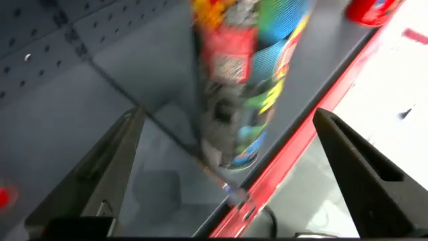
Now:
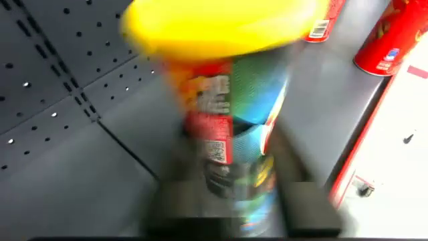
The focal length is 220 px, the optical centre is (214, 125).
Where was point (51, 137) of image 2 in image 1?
[44, 72]
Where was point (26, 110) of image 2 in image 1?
[17, 40]
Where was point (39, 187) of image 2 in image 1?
[34, 115]
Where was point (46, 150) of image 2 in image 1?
[40, 84]
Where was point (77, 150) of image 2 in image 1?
[70, 86]
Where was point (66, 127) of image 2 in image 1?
[58, 64]
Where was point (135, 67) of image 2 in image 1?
[124, 8]
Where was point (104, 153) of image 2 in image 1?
[95, 89]
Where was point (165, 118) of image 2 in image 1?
[153, 59]
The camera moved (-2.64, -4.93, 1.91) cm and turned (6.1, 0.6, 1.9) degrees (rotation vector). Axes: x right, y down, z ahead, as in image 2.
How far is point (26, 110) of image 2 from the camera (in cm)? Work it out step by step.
In image 1: (17, 40)
Lens distortion: small
Without the rotation = (17, 40) rotated by (-6.1, -0.6, -1.9) degrees = (17, 72)
Shift in y = 72 - 110 = -38 px
Pixels from centre = 72 - 125 = -53 px
Depth = (focal length * move down - pixels from centre * move ahead) / shift = (220 * (-4.93) - (-53) * 1.91) / (-38) = (-1084.6 - (-101.23)) / (-38) = -983.37 / (-38) = 25.9 cm
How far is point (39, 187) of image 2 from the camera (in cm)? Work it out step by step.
In image 1: (34, 115)
Lens distortion: small
Without the rotation = (34, 115) rotated by (-6.1, -0.6, -1.9) degrees = (30, 145)
Shift in y = 145 - 187 = -42 px
Pixels from centre = 145 - 125 = 20 px
Depth = (focal length * move down - pixels from centre * move ahead) / shift = (220 * (-4.93) - 20 * 1.91) / (-42) = (-1084.6 - 38.2) / (-42) = -1122.8 / (-42) = 26.7 cm
